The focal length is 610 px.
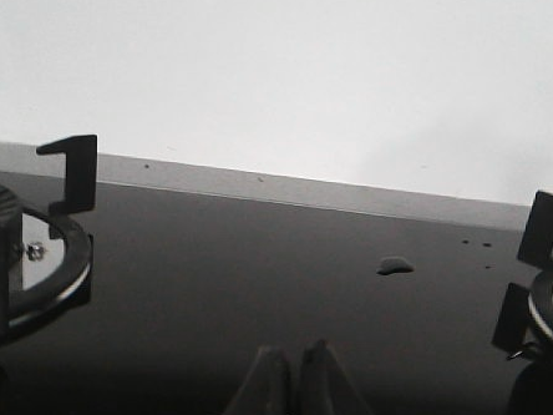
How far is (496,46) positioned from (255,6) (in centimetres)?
21.5

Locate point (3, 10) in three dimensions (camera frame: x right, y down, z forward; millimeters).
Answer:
(-224, -161, 518)

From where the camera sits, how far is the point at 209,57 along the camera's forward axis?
53.8cm

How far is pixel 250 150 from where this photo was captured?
1.861 feet

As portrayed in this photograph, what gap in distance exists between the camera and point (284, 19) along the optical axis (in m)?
0.53

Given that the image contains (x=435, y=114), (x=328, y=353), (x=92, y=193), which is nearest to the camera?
(x=328, y=353)

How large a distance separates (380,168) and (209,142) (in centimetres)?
16.2

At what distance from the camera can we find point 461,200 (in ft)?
1.92

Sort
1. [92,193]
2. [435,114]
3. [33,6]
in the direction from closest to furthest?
[92,193]
[33,6]
[435,114]

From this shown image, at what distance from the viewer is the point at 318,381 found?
0.10 m

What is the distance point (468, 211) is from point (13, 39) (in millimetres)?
420

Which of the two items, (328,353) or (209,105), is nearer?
(328,353)

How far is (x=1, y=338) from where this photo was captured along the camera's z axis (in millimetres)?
279

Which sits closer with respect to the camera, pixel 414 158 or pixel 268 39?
pixel 268 39

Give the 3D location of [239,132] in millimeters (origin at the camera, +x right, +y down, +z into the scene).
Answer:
(-33, -68, 561)

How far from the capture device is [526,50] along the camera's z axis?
21.54 inches

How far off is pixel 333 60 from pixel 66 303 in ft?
1.08

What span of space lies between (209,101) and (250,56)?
5.4 centimetres

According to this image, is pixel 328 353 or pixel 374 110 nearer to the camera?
pixel 328 353

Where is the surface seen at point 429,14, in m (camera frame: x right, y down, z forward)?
(0.133, -0.168, 0.535)

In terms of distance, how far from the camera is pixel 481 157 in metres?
0.58

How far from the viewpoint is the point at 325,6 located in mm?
529

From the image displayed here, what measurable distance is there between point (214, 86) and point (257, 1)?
80 millimetres
